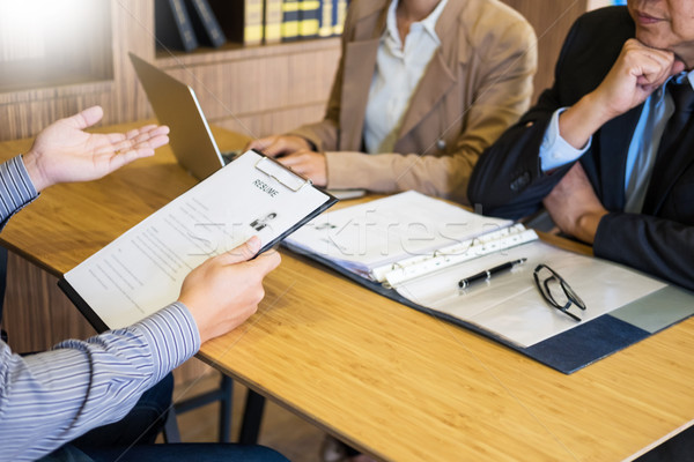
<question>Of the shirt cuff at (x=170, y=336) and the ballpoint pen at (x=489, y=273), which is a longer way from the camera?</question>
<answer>The ballpoint pen</answer>
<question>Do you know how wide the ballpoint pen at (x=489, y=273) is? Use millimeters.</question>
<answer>About 10 millimeters</answer>
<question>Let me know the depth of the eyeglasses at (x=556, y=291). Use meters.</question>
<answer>About 1.584 meters</answer>
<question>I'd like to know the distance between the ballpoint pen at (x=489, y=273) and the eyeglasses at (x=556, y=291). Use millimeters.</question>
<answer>About 92 millimeters</answer>
